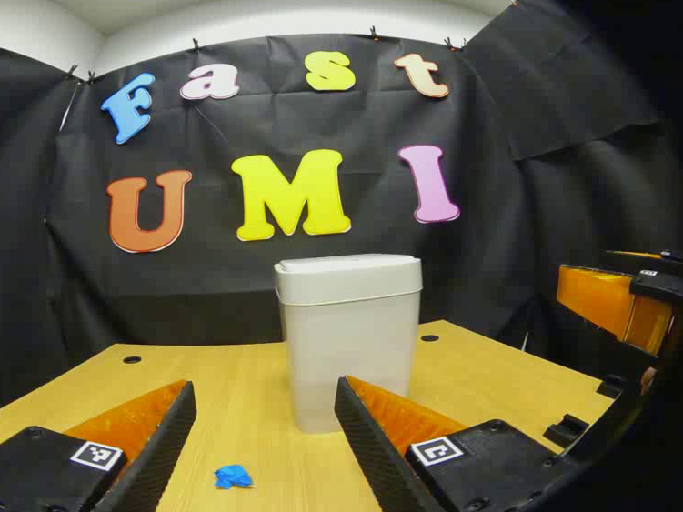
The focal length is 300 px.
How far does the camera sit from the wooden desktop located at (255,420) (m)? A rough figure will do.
0.39 m
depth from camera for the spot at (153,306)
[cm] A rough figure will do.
69 cm
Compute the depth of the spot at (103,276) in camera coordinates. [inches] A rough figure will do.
26 in
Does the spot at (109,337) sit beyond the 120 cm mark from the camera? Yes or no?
no
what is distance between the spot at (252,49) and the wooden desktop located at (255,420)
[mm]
1344 mm
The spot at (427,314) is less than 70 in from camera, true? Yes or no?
yes
